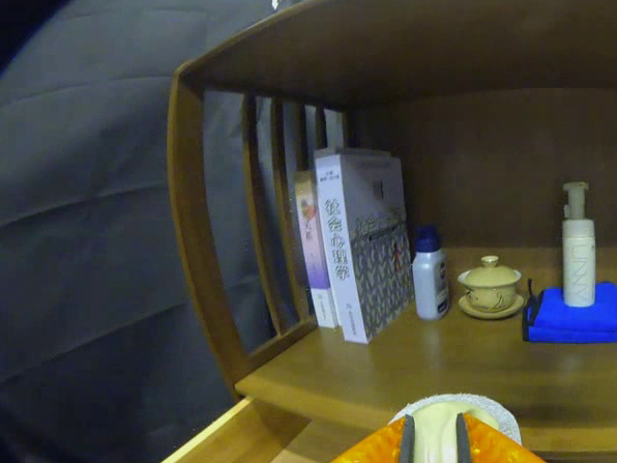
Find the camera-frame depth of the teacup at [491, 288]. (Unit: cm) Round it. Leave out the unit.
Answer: 36
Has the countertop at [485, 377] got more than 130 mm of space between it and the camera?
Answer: yes
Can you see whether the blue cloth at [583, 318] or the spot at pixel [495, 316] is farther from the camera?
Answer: spot at pixel [495, 316]
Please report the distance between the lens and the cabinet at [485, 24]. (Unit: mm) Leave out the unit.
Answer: 223
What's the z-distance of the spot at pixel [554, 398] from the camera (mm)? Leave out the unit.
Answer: 190
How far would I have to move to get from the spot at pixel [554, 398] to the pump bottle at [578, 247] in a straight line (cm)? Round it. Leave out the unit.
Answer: 23
